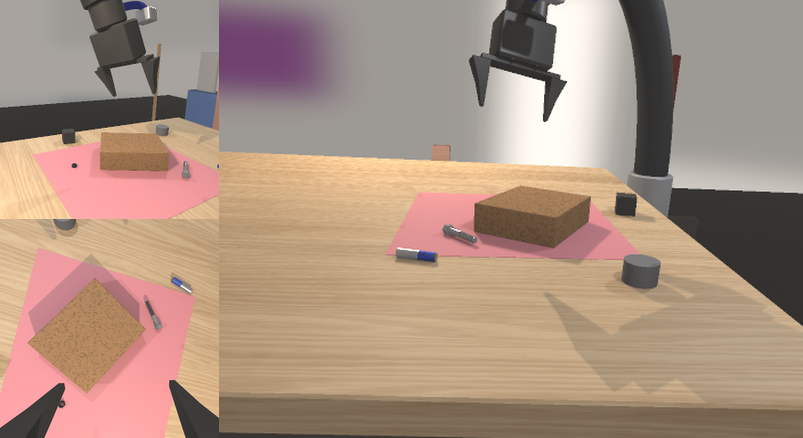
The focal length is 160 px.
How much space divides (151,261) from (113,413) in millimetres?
286

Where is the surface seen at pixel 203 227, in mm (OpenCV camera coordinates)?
(187, -200, 291)

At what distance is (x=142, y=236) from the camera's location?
28.2 centimetres

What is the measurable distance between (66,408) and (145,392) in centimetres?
14.1

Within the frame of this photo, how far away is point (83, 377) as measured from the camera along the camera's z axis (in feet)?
0.780

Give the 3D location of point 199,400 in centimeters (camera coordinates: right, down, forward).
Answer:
(18.2, 14.6, 29.4)

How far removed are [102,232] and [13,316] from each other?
0.203m

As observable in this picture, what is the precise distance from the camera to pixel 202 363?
0.965 ft

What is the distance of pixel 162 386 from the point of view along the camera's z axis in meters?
0.287

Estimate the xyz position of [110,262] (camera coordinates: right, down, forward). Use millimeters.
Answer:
(2, -116, 278)

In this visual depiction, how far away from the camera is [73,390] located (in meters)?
0.275

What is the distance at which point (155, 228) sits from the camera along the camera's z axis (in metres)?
0.284

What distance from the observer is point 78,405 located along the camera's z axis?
27.5 centimetres

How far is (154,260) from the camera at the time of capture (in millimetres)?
284

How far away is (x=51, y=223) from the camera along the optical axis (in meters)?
0.270
